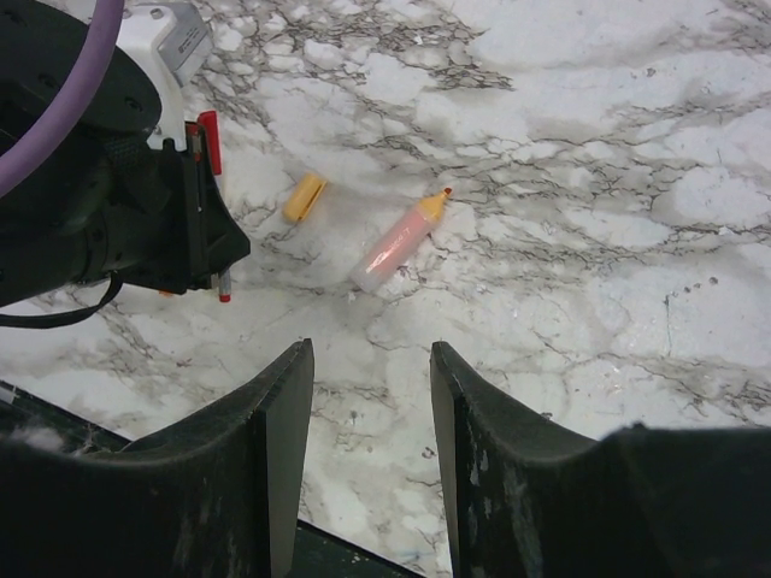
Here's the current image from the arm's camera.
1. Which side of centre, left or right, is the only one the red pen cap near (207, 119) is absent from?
Right
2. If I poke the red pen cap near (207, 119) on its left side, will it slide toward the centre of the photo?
Yes
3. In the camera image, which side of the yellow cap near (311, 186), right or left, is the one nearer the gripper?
Right
